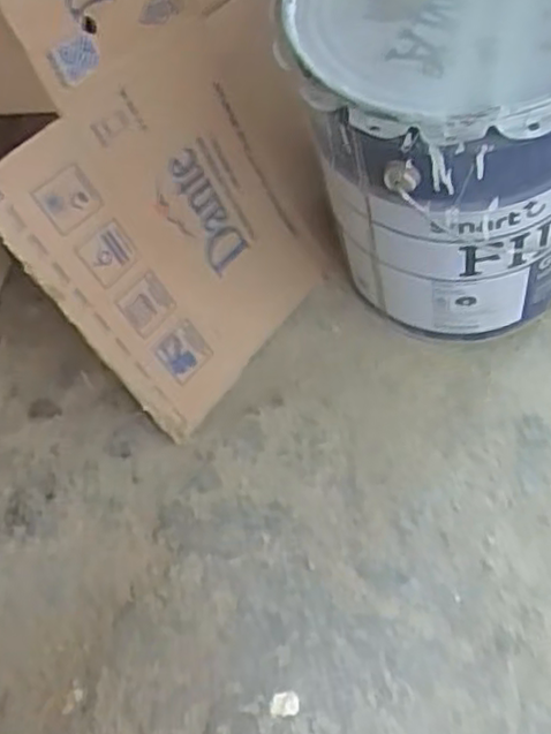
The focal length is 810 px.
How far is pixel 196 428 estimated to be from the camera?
877 millimetres

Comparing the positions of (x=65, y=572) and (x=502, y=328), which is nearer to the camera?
(x=65, y=572)

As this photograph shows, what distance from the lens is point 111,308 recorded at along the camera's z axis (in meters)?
0.830

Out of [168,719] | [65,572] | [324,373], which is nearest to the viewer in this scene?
[168,719]

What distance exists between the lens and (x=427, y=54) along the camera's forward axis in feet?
2.102

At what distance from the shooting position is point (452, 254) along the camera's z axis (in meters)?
0.760

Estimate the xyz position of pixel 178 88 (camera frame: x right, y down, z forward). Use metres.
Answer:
(-0.101, -0.289, 0.838)

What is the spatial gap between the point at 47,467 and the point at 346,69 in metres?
0.510

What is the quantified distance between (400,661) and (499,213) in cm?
40.9

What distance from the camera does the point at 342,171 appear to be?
0.717m

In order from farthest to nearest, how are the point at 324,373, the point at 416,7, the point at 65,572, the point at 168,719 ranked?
the point at 324,373
the point at 65,572
the point at 168,719
the point at 416,7

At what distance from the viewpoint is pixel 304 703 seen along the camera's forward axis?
721 mm

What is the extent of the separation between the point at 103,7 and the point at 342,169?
27.7cm

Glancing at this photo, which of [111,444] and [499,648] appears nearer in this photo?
[499,648]

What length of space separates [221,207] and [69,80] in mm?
212

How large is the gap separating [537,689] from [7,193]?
652 millimetres

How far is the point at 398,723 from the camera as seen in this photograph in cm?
70.5

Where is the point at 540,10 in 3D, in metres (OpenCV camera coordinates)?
(0.217, -0.292, 0.649)

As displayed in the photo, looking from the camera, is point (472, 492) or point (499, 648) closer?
point (499, 648)

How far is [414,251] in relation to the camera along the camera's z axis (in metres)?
0.775

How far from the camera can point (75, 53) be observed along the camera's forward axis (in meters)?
0.763

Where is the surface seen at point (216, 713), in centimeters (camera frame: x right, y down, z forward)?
(-5.2, 30.5, 72.9)

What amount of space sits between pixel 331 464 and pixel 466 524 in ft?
0.482
